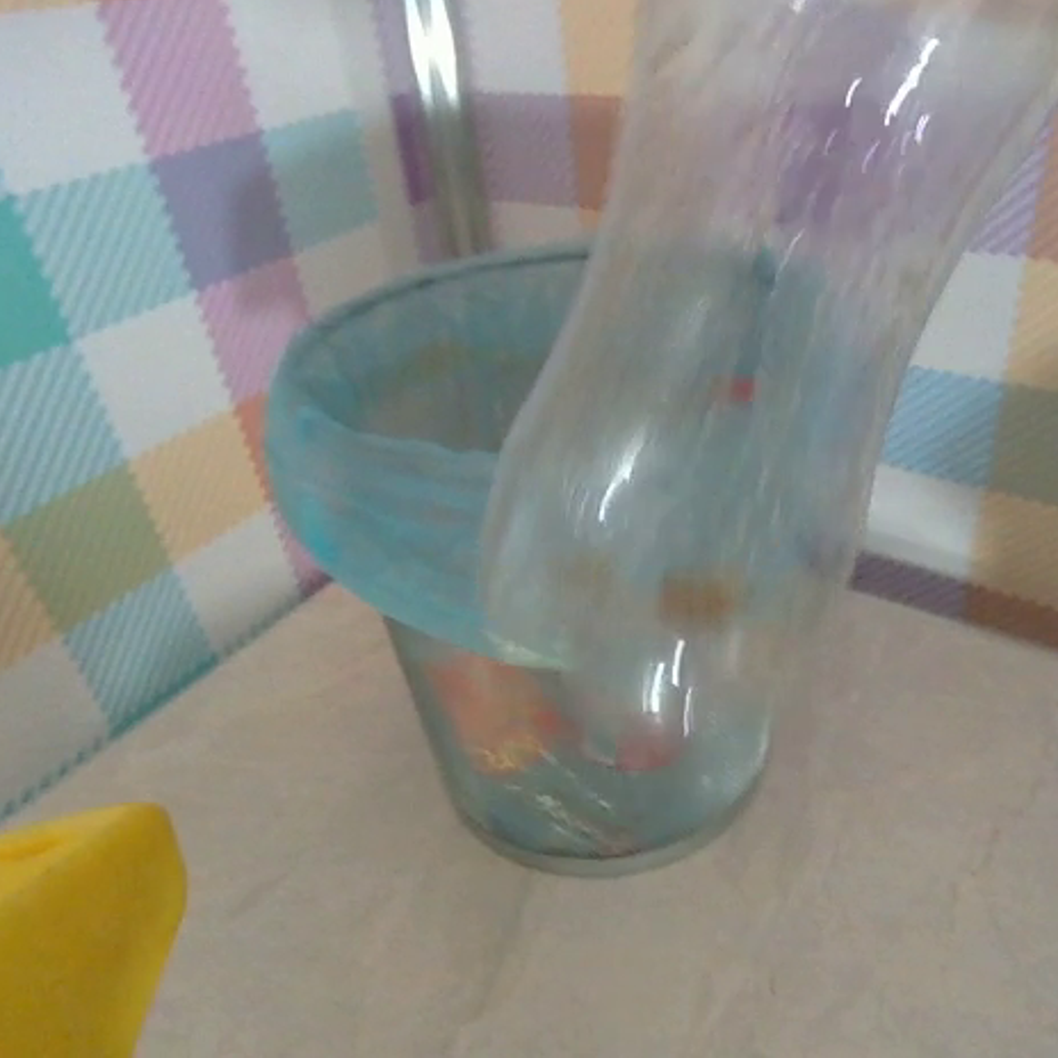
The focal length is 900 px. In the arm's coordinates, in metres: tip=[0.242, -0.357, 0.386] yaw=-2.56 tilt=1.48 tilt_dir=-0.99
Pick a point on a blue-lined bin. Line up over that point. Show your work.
Blue-lined bin: pixel (361, 464)
Going straight down, the gripper lands: below the picture
Offset right in the picture ~ -0.102 m
Offset up in the picture ~ 0.240 m
Picture right, in the arm's axes = (cos(yaw), sin(yaw)) = (cos(-2.56), sin(-2.56)) = (-0.836, -0.549)
Picture up, in the arm's axes = (-sin(yaw), cos(yaw)) = (0.549, -0.836)
Move = offset right * picture right + offset up * picture up = -0.102 * (-0.836, -0.549) + 0.240 * (0.549, -0.836) = (0.217, -0.145) m
New position = tip + move = (0.242, -0.357) + (0.217, -0.145) = (0.459, -0.502) m
Distance to move = sqrt(0.217**2 + (-0.145)**2) = 0.261 m
Lined up before the move (within 0.02 m)? 0.261 >= 0.02, so no
